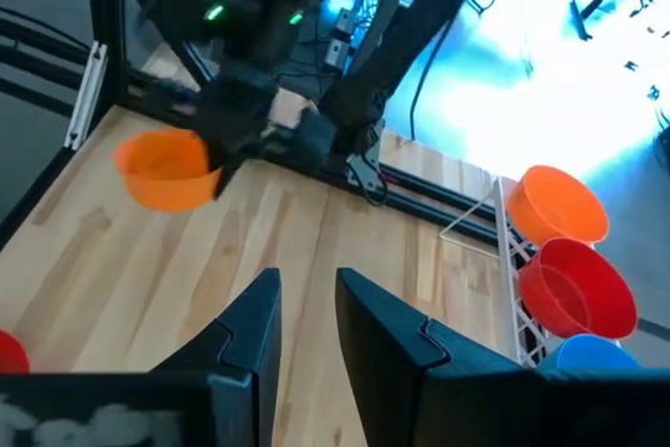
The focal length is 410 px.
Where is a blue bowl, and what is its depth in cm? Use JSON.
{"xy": [587, 352], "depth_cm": 39.8}
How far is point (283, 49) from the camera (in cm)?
35.0
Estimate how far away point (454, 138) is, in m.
2.338
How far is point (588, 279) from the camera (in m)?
0.468
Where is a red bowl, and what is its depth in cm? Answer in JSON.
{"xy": [576, 293], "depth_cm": 47.5}
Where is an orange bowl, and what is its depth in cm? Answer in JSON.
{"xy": [555, 209], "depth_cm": 52.3}
